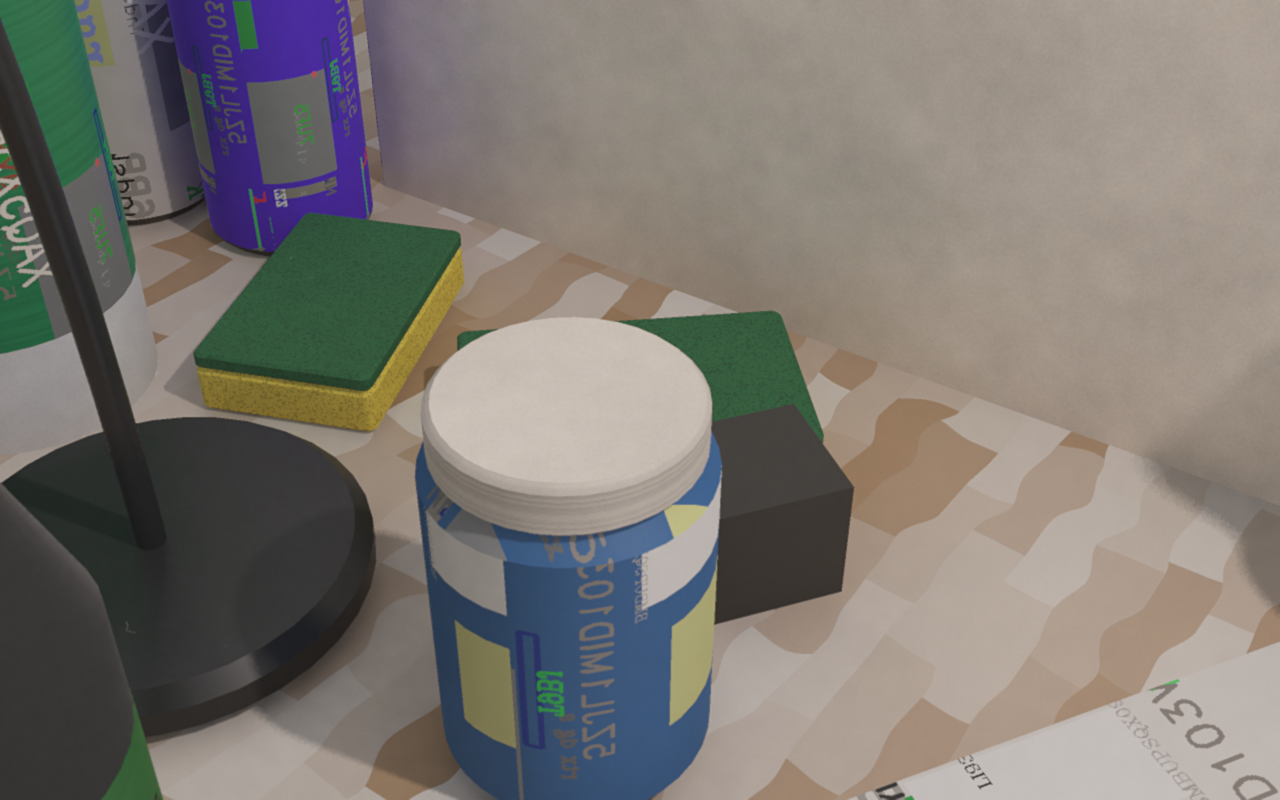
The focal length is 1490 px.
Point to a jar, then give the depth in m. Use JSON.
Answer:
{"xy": [571, 558], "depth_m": 0.322}

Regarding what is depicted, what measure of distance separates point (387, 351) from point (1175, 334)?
0.256 metres

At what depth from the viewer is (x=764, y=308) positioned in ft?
1.828

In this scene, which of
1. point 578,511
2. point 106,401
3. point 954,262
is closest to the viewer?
point 578,511

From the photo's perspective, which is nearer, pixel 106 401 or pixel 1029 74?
pixel 106 401

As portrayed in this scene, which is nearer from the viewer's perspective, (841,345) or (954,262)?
(954,262)

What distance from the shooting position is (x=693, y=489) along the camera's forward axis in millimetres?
337

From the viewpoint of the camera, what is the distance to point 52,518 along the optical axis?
0.444 m

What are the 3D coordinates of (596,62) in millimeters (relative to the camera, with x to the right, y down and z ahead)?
(-16, -123, 541)

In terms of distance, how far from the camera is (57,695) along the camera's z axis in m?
0.229

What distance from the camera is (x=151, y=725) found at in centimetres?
39.3

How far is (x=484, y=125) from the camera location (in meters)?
0.590

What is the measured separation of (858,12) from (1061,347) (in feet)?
0.422

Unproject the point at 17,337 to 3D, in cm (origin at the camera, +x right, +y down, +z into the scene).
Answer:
(-19.7, -2.0, 47.3)

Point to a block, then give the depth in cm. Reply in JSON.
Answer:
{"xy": [778, 514], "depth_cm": 41.7}

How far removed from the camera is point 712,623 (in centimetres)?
37.2

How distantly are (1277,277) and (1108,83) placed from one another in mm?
76

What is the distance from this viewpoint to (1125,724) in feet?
1.332

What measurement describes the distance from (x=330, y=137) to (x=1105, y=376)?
299 mm
